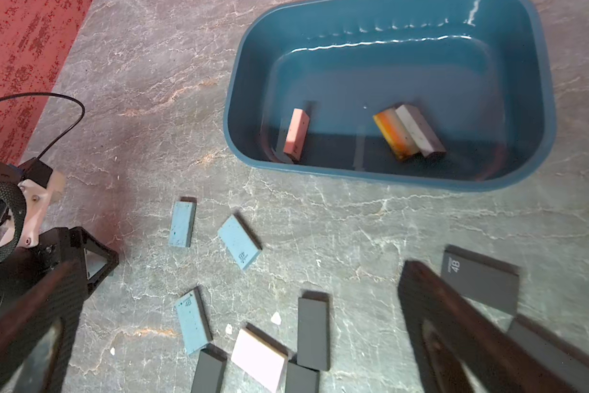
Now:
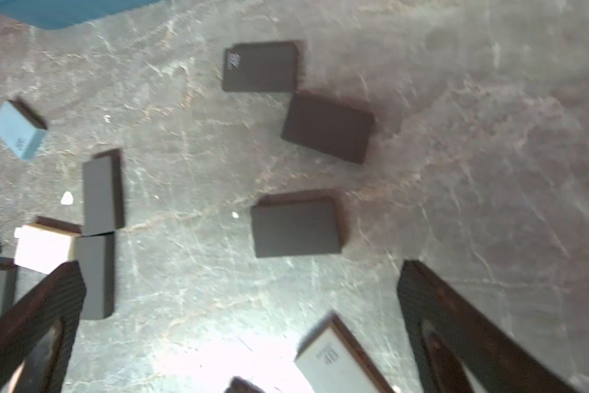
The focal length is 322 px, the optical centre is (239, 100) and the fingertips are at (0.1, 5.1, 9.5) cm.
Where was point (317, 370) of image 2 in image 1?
out of view
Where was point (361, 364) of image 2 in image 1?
out of view
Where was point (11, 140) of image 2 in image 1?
[235, 250]
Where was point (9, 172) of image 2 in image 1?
[224, 272]
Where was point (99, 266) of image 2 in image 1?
out of view
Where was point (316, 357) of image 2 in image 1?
out of view
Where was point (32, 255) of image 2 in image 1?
[247, 361]
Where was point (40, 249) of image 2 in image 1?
[257, 359]
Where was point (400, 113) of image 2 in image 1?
out of view
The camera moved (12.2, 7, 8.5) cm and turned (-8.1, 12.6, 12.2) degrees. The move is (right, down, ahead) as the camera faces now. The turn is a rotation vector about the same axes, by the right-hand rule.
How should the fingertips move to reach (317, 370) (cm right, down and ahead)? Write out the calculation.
Match in image 1: out of view, so can't triangulate
Depth ≈ 15.0 cm
Right of the camera ≈ 3.6 cm
Down from the camera ≈ 11.7 cm
Offset = (right, down, depth) − fingertips = (3.6, 11.7, 15.0) − (0.1, 5.1, 9.5) = (3.5, 6.6, 5.5) cm
Between the fingers? no
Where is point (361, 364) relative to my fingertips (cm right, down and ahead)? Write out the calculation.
Match in image 1: out of view, so can't triangulate
Depth ≈ 14.6 cm
Right of the camera ≈ 5.5 cm
Down from the camera ≈ 11.2 cm
Offset = (right, down, depth) − fingertips = (5.5, 11.2, 14.6) − (0.1, 5.1, 9.5) = (5.4, 6.1, 5.1) cm
Between the fingers? no
